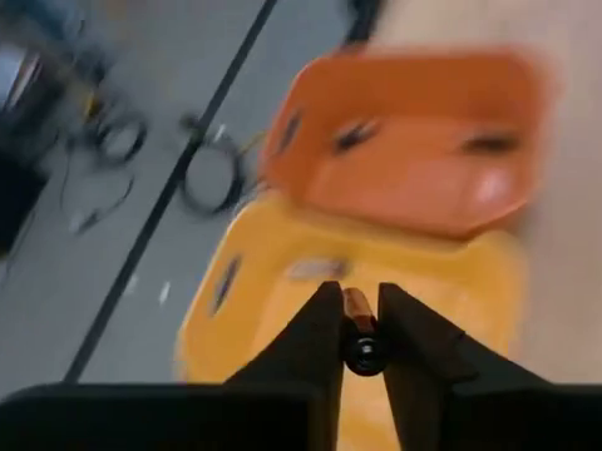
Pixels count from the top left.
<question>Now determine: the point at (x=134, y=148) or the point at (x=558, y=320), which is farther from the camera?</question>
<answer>The point at (x=134, y=148) lies farther out.</answer>
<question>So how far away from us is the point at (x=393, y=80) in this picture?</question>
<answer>About 35.1 centimetres from the camera.</answer>
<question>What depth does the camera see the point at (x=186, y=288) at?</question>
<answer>It's roughly 145.9 centimetres from the lens.</answer>
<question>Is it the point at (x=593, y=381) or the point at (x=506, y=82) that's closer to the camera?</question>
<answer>It looks like the point at (x=593, y=381) is nearer.</answer>
